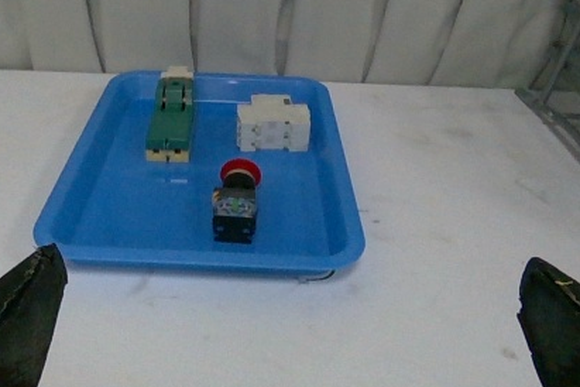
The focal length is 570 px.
the blue tray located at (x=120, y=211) L/R of the fingertips: left
the blue tray ahead of fingertips along the approach axis: 13.2in
